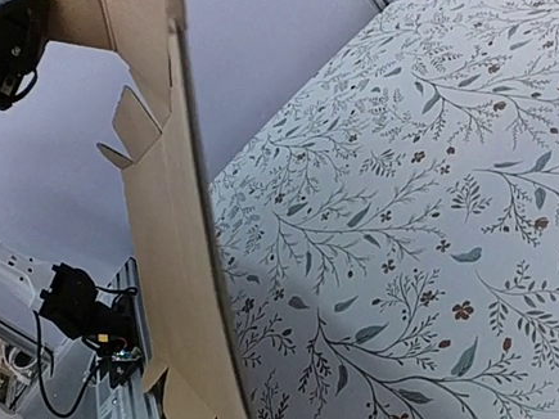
Query: I'd like the distance from the camera to the point at column 446, row 283. (Unit: m) Just the number.
Result: 0.329
Query: Taking depth into account, what's the distance between the point at column 508, row 417 and the point at column 354, row 193? (Unit: m) Just the number.
Result: 0.305
Query: camera distance: the point at column 433, row 176 less than the point at column 508, row 417? Answer yes or no.
Result: No.
Query: How far is the point at column 451, row 339 from where the picture was taken? (Unit: m) Just the number.
Result: 0.295
Query: How much distance separates the camera from the point at column 354, row 193? (Unit: m) Just the number.
Result: 0.488
Query: How far off is the point at column 378, row 301 from whoever took this picture? (Unit: m) Just the number.
Result: 0.366
Query: Could you estimate how far the point at column 58, row 8 is from the camera? (Unit: m) Just the number.
Result: 0.230
